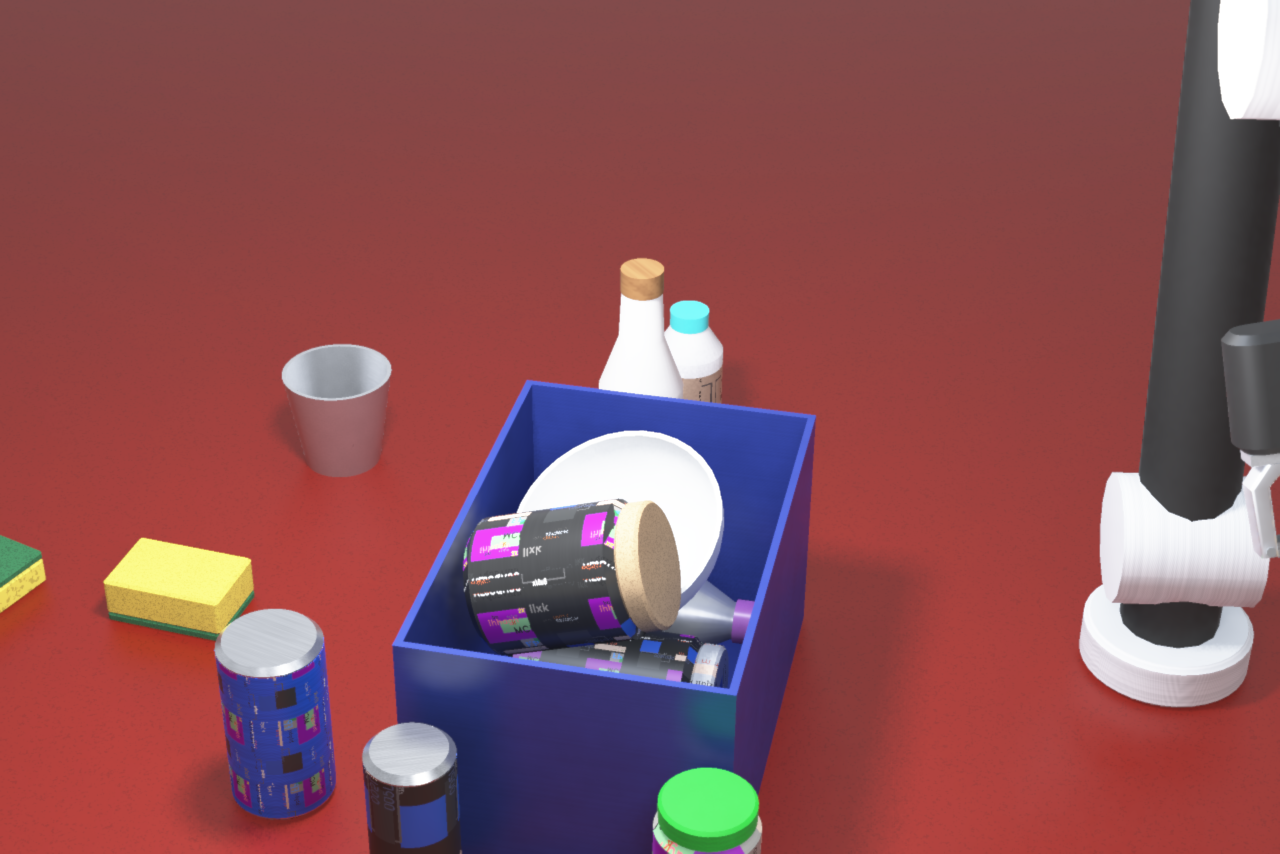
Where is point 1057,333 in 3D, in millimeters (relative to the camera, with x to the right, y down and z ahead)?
(363, -81, 1892)

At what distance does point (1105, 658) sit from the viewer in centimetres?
147.4

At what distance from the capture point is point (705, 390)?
1704 millimetres

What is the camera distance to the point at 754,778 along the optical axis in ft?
4.450

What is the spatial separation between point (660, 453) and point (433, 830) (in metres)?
0.313

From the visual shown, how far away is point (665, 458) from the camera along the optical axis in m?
1.420

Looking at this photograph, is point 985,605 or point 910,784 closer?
point 910,784

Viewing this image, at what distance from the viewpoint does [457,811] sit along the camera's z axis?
1243 mm

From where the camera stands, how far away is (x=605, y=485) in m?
1.441

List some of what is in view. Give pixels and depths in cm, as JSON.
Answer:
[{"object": "jar", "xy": [572, 576], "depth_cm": 127.5}, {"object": "cup", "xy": [339, 422], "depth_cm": 165.7}]

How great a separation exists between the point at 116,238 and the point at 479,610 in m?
0.877

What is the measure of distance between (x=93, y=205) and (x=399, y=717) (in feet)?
3.196

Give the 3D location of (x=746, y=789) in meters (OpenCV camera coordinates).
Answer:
(0.059, 0.201, 1.206)

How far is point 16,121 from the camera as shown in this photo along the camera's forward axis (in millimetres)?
2243

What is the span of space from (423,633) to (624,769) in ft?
0.476

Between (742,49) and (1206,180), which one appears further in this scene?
(742,49)

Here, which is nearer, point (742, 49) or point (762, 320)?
point (762, 320)

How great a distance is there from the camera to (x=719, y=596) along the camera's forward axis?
1.485 meters
